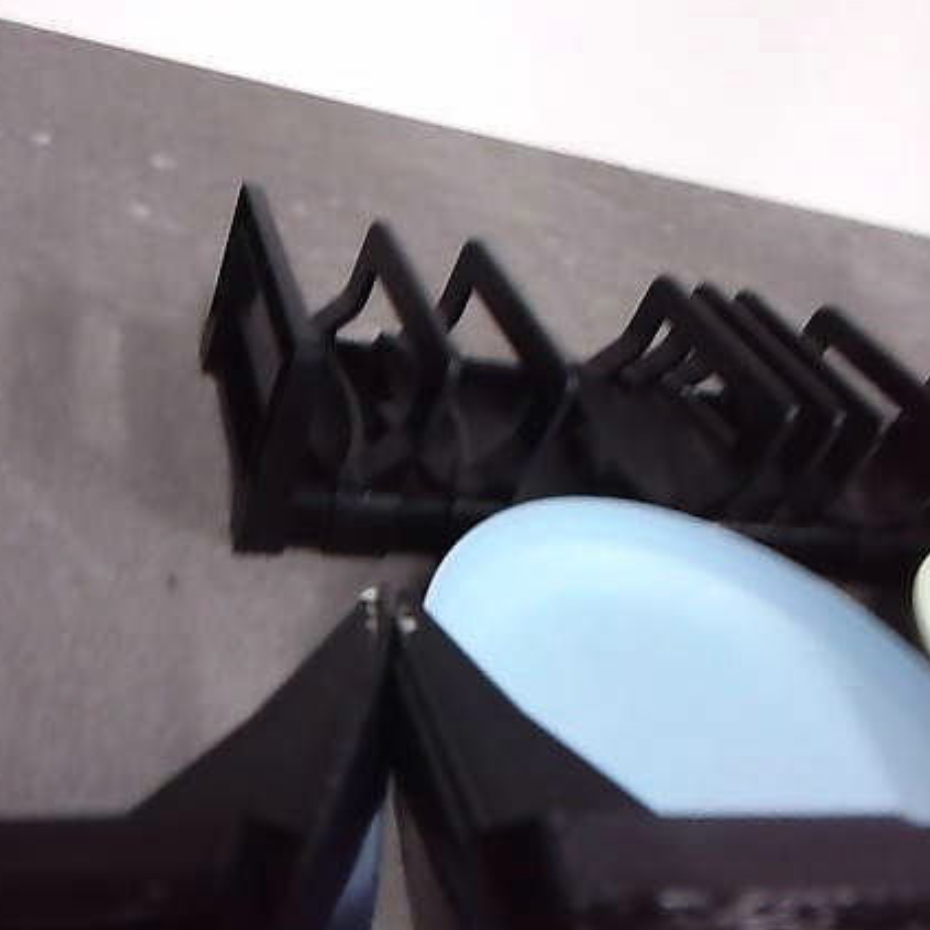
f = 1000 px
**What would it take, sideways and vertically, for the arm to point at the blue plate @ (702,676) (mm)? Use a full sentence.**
Along its own axes, the gripper should go toward the blue plate @ (702,676) by 111mm to the right and 136mm down.

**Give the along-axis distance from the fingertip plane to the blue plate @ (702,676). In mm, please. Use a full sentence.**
Looking down the gripper's axis, the fingertips are behind the blue plate @ (702,676) by 186mm.

